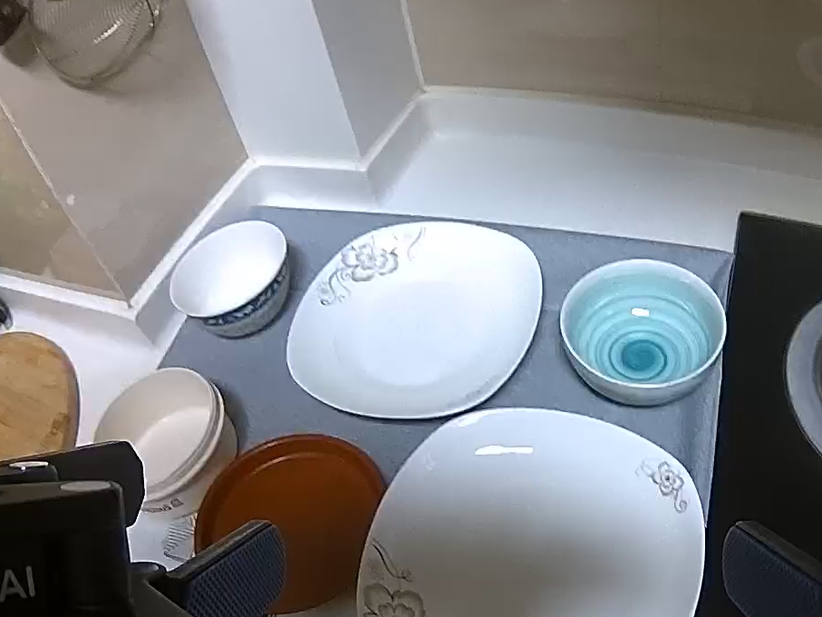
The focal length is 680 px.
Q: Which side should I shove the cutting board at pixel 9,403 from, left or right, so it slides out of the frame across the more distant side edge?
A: left
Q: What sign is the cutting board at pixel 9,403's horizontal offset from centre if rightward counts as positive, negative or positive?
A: negative
